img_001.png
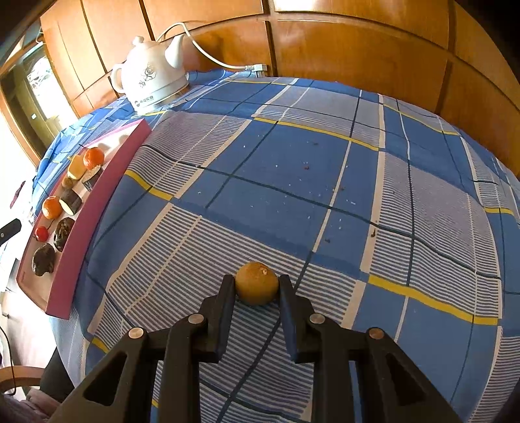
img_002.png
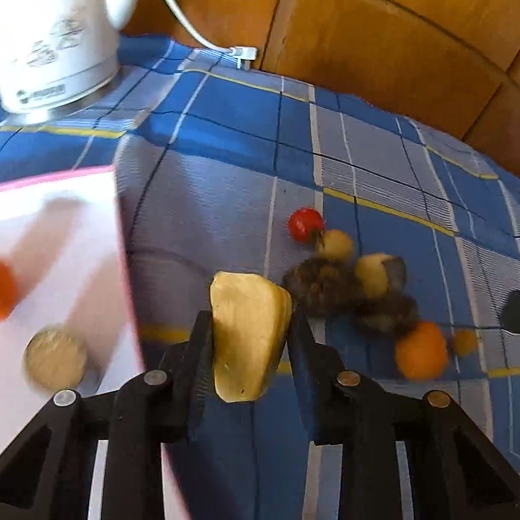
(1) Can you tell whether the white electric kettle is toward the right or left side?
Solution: left
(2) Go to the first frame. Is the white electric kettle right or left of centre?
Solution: left
